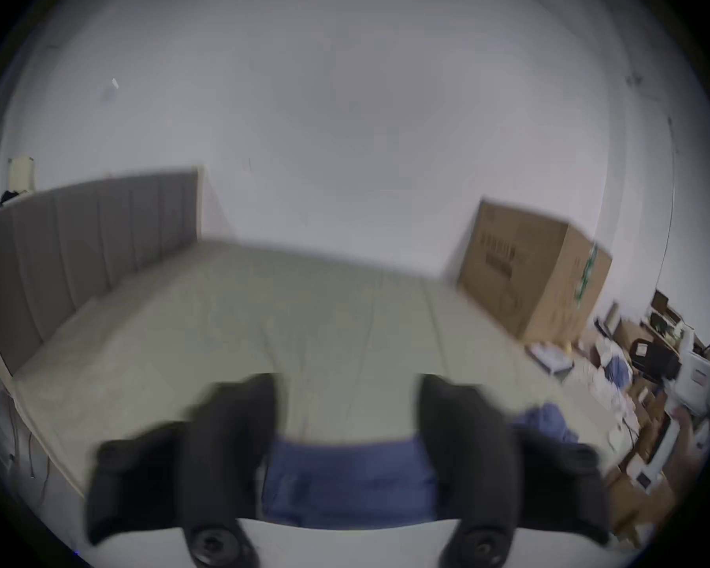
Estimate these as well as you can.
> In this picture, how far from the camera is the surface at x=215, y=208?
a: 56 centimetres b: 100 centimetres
b
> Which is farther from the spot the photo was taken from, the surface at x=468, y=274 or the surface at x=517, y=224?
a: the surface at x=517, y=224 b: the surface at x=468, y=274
b
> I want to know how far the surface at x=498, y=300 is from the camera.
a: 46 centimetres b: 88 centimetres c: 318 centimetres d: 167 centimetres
b
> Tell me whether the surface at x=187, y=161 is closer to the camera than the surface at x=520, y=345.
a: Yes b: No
b
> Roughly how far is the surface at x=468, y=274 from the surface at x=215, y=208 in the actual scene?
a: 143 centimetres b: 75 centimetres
a
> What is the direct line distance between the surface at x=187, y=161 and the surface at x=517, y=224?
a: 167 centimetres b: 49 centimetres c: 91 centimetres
a
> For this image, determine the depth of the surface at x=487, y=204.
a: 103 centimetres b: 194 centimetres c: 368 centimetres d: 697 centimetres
a
